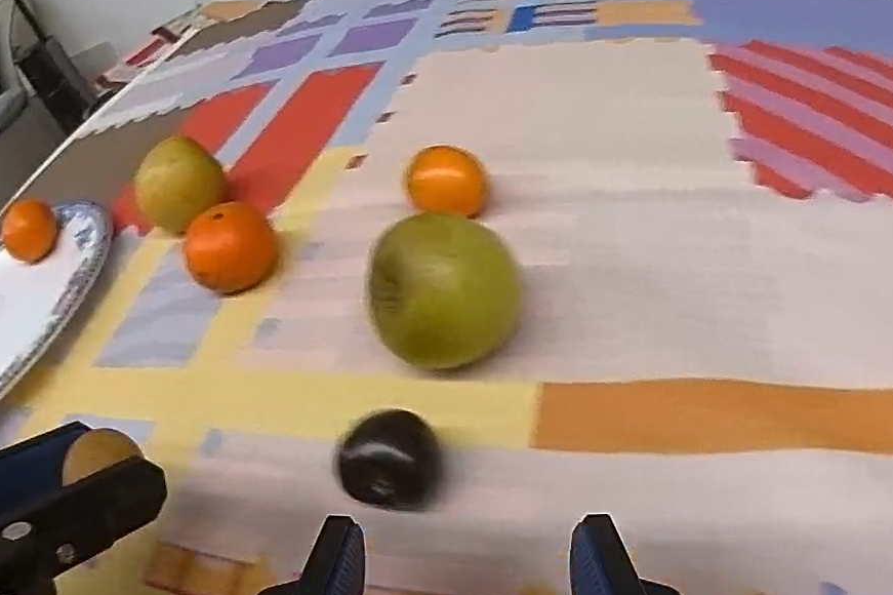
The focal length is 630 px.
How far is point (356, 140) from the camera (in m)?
0.327
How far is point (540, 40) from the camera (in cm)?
37.6
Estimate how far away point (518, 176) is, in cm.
27.2
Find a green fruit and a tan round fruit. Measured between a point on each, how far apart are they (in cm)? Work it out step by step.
Green fruit: at (443, 283), depth ≈ 17.7 cm
Tan round fruit: at (95, 450), depth ≈ 15.4 cm
Gap across the image ≈ 10.8 cm
Depth gap = 17.7 - 15.4 = 2.3 cm
Total distance = sqrt(gap across the image^2 + depth gap^2) = sqrt(10.8^2 + 2.3^2) = 11.0 cm
